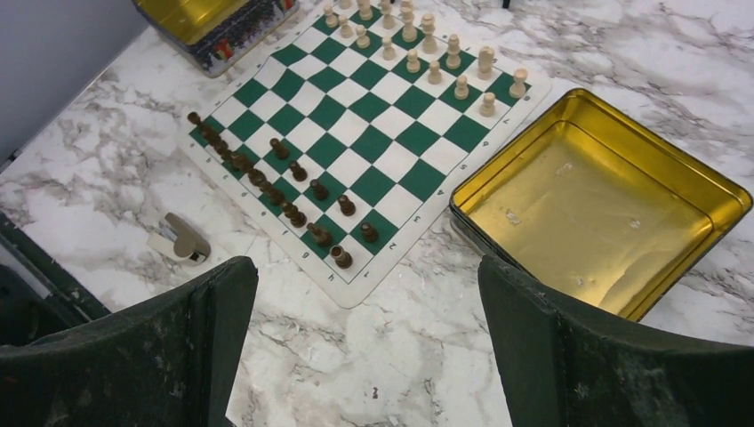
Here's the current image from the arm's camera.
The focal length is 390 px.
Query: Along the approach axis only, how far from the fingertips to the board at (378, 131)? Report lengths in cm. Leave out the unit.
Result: 27.2
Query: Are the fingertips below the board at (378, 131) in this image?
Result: yes
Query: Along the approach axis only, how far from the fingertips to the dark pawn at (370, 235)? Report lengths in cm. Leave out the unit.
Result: 14.9
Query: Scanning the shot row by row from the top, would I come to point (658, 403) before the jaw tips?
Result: no
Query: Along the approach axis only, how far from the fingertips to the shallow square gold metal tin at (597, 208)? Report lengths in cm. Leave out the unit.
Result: 15.5
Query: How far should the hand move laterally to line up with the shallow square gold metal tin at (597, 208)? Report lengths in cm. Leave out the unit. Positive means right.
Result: 21.1
